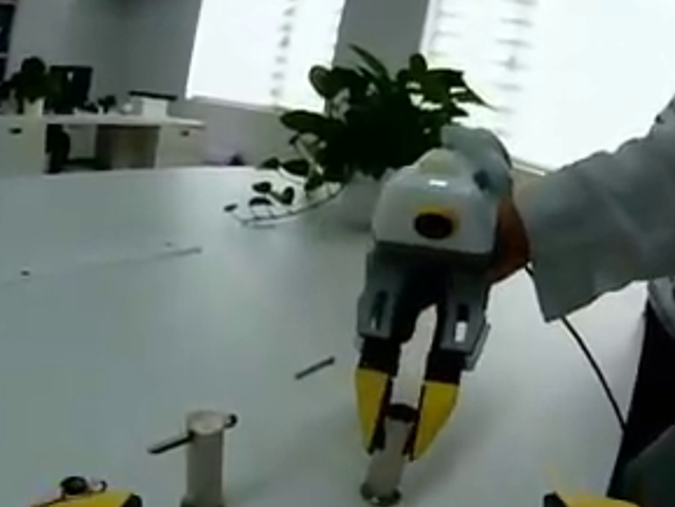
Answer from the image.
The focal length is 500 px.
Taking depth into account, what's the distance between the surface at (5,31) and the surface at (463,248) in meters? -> About 5.37 m apart.
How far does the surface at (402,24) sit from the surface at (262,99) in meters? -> Straight line: 1.33 m.
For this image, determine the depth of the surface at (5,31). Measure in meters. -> 3.77 m or so.
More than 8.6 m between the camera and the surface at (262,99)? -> no
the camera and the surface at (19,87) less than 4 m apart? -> yes
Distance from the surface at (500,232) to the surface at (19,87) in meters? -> I get 3.46 m.
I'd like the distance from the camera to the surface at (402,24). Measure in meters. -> Roughly 2.77 m.
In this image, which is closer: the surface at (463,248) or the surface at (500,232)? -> The surface at (463,248) is closer to the camera.
